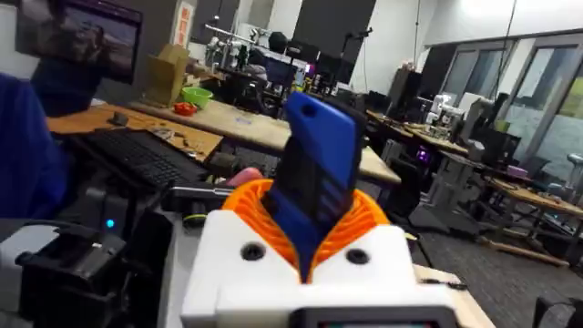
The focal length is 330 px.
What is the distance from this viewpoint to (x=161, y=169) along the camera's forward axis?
1.00 meters

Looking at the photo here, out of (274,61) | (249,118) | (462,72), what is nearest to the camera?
(249,118)

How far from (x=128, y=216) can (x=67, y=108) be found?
851 millimetres

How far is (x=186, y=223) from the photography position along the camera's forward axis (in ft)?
0.81

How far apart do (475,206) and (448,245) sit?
3.555 feet

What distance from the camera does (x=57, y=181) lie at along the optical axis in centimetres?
134.9

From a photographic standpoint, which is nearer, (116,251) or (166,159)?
(116,251)

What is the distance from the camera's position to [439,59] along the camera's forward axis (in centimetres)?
648.3

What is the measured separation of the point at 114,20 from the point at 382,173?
186.7cm

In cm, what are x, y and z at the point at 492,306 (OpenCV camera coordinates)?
(149.2, 111.7, 251.9)

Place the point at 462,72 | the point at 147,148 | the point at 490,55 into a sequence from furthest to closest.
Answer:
the point at 462,72 > the point at 490,55 > the point at 147,148

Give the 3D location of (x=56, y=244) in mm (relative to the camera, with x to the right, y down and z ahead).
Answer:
(-219, 78, 304)

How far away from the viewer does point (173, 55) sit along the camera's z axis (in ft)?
7.79

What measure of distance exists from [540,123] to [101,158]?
5.30 meters

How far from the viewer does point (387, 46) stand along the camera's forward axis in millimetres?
6738

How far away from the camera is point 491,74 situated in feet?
17.61

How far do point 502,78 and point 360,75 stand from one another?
2543 mm

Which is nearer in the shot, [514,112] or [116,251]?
[116,251]

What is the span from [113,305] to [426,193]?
14.336ft

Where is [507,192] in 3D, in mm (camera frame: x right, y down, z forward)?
(2251, 353, 3526)

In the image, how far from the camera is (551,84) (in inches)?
177.66

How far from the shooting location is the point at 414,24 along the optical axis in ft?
22.01

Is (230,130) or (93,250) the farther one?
(230,130)
